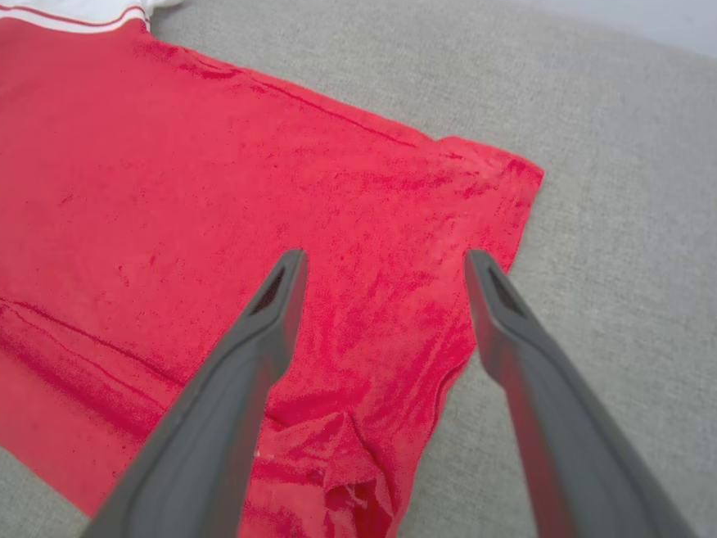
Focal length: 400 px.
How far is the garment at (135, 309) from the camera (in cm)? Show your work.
Real size ≈ 24.8 cm
Endpoints: (45, 479), (262, 74)
Size in pixels = √((262 − 45)² + (479 − 74)²) = 459 px
Distance from the camera = focal length × real size / size in pixels = 400 × 24.8 / 459 = 21.6 cm
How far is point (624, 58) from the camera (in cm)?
29.6
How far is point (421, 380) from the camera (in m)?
0.182
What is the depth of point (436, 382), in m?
0.181
